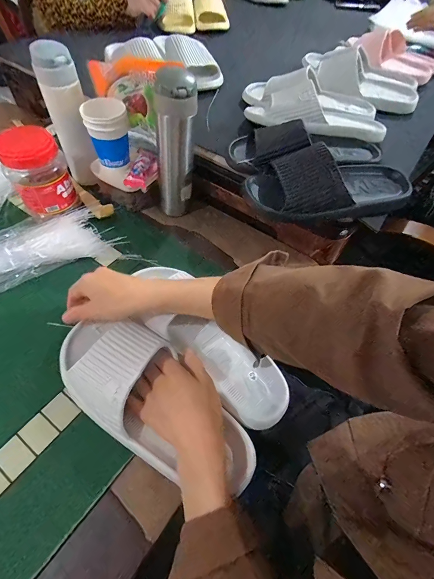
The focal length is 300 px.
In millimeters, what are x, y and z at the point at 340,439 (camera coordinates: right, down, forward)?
(137, 167, 332)

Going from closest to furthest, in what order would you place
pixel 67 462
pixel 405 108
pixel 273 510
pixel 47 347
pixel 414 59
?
1. pixel 67 462
2. pixel 273 510
3. pixel 47 347
4. pixel 405 108
5. pixel 414 59

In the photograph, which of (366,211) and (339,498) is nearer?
(339,498)

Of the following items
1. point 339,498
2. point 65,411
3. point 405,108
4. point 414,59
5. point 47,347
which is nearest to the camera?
point 339,498

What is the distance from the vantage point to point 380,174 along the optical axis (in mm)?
488

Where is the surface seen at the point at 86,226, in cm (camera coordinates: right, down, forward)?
(-22.9, -11.0, 51.9)

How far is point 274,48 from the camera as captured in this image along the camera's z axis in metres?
1.191

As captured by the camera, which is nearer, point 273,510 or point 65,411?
point 65,411

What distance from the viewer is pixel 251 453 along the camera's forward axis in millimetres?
334

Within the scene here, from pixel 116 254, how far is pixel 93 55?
0.840 m

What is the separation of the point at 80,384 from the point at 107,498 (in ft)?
0.405

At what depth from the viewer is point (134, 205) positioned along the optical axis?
22.99 inches

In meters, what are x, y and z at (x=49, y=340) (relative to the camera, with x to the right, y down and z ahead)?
(-0.259, 0.080, 0.461)

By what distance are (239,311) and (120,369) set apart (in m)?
0.154

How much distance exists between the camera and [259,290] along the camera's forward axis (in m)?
0.284

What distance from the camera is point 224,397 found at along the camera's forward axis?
36.6 cm

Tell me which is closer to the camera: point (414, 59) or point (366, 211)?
point (366, 211)

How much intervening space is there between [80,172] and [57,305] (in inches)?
11.23

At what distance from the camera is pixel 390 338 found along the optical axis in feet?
0.741

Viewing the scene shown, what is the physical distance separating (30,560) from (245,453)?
23.0 centimetres

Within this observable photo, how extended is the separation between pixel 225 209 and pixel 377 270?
1.304 ft

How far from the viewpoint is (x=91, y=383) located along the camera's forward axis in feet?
1.113

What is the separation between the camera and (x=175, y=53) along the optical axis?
699mm
